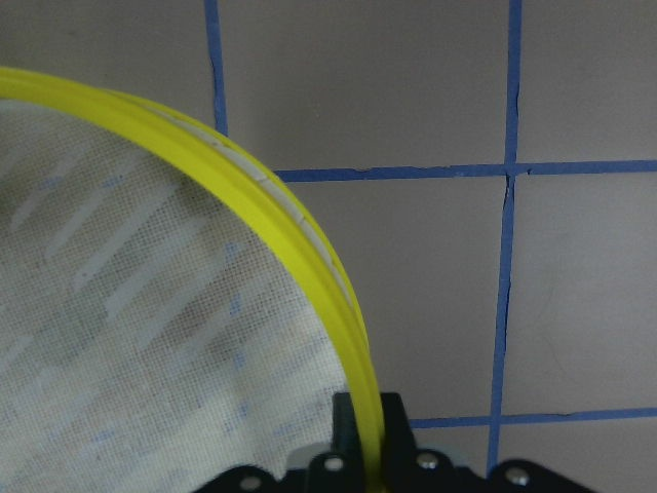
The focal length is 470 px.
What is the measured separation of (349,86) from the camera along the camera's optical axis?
1.243 feet

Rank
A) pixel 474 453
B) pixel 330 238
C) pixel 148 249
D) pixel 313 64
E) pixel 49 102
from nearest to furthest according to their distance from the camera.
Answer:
1. pixel 49 102
2. pixel 148 249
3. pixel 313 64
4. pixel 330 238
5. pixel 474 453

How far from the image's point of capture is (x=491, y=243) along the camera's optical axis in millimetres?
414

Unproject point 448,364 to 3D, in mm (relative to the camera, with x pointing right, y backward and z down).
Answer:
(105, -440, 112)

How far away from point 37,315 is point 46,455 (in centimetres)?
5.9

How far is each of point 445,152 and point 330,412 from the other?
0.276m

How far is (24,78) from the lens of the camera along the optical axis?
133mm

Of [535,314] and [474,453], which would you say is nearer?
[535,314]

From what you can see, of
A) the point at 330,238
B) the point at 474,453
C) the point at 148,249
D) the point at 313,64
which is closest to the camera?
the point at 148,249

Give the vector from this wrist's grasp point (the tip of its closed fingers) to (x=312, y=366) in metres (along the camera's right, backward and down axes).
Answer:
(-0.019, -0.013, -0.015)

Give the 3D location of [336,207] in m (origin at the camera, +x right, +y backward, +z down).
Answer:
(0.001, -0.402, -0.030)

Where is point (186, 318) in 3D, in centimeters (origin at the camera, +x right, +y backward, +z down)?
(-5.7, -18.4, 2.9)

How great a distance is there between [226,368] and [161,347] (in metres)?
0.027

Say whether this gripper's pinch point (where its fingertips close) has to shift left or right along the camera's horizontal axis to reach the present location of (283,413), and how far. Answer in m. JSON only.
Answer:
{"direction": "left", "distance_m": 0.030}

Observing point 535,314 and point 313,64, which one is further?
point 535,314

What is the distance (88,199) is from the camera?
0.583ft

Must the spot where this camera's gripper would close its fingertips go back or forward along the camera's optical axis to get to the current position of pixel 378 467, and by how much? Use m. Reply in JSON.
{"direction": "back", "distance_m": 0.026}

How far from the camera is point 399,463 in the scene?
11.5 centimetres

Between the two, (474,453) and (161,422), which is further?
(474,453)

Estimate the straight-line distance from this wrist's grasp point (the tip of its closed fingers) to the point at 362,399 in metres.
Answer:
0.028

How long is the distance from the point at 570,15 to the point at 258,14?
24.4 centimetres

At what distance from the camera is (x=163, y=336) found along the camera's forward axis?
0.611 ft

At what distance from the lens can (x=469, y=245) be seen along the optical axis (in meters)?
0.413

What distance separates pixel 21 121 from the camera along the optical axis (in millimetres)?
159

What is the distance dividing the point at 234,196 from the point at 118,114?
0.128 ft

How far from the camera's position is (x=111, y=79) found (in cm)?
37.4

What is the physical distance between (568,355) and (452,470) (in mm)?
386
